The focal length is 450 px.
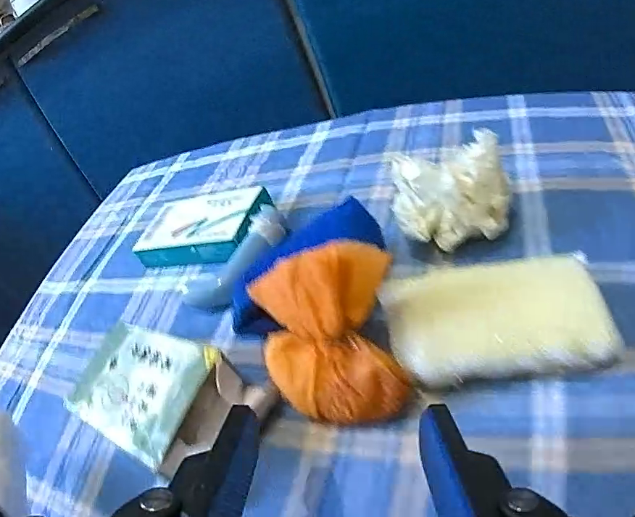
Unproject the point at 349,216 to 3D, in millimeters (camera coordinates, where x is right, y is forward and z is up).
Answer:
(14, 202, 19)

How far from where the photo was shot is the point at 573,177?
0.22m

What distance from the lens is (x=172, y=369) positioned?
18.1 centimetres

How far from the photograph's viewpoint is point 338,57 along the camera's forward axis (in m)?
0.48

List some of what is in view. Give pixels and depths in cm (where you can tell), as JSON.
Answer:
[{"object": "teal box", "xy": [205, 231], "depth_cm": 26.7}, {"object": "blue wrapper", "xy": [328, 235]}, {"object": "green box", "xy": [140, 388], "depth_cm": 18.1}, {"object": "orange crumpled wrapper", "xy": [328, 337], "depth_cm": 15.9}, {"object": "pale yellow packet", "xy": [502, 322], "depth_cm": 15.1}, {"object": "white paper wad", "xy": [451, 199], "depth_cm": 18.7}]

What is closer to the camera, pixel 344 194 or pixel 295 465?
pixel 295 465

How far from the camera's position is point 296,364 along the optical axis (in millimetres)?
165

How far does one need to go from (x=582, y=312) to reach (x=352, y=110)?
444 millimetres

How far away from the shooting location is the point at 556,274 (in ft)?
0.51

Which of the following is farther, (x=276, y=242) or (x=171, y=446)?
(x=276, y=242)

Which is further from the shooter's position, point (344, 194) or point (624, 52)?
point (624, 52)

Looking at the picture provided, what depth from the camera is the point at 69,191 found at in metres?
0.62

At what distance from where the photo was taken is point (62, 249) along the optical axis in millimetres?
709

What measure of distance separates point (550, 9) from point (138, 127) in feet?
1.78

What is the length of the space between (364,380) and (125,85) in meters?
0.53

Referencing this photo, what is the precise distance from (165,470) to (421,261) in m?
0.15

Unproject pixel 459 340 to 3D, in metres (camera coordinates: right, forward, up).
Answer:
(0.051, 0.153, -0.029)

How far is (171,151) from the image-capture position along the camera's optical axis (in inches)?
22.89
